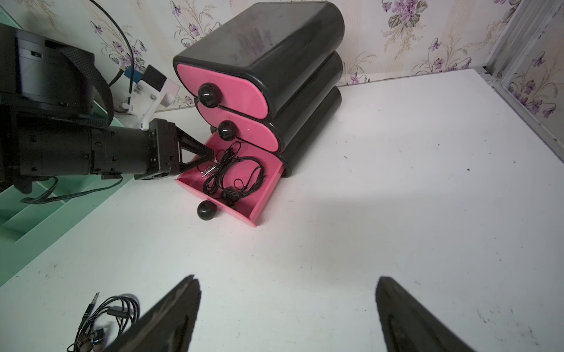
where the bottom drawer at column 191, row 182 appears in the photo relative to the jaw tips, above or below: Above.
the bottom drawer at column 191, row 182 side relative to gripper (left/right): Left.
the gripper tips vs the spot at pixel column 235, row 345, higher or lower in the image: Higher.
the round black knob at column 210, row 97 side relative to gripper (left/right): Left.
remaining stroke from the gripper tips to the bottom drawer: 26.1 centimeters.
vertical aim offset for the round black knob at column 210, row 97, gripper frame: Up by 5.7 centimeters.
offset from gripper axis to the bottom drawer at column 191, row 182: Left by 17.6 centimeters; down by 9.0 centimeters.
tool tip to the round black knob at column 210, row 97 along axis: 21.0 centimeters.
